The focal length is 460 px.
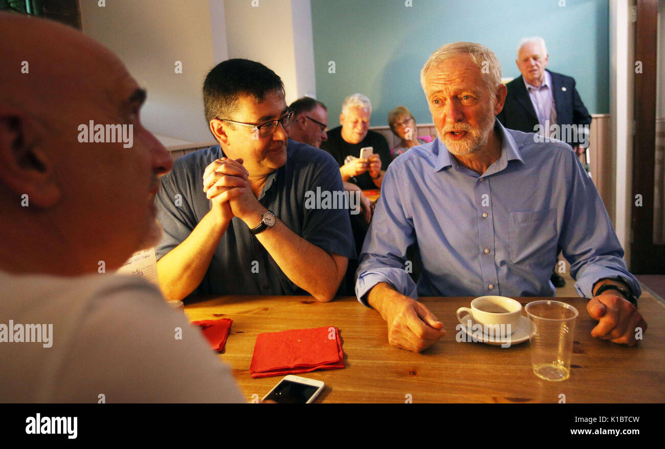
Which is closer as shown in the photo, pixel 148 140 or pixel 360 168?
pixel 148 140

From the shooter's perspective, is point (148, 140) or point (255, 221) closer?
point (148, 140)

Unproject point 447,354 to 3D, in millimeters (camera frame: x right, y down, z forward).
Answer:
(254, 285, 1002)

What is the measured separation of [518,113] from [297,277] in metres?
3.40

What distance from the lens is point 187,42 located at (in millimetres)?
3121

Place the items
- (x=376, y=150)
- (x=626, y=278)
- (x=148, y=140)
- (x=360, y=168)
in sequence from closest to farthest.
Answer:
(x=148, y=140)
(x=626, y=278)
(x=360, y=168)
(x=376, y=150)

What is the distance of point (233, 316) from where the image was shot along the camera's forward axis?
1.29m

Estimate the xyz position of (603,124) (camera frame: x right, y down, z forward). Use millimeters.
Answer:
(2806, -1033, 4715)

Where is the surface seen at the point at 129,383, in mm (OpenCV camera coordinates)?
(-139, 109, 312)

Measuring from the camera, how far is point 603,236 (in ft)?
4.80

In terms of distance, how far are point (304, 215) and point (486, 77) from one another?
2.69 ft

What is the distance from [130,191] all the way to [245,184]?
102 cm

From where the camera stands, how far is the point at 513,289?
1.55 m

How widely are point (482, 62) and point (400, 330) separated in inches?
41.3

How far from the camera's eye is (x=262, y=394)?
2.92 feet

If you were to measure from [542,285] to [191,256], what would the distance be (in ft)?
3.89

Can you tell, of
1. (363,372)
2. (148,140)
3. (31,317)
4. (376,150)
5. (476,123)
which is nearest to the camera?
(31,317)

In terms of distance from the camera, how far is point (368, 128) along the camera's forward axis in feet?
15.6

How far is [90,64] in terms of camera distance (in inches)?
15.0

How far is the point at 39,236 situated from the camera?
35cm

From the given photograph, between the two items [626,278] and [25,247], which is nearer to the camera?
[25,247]

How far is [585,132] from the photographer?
4426mm

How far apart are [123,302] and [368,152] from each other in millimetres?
3248
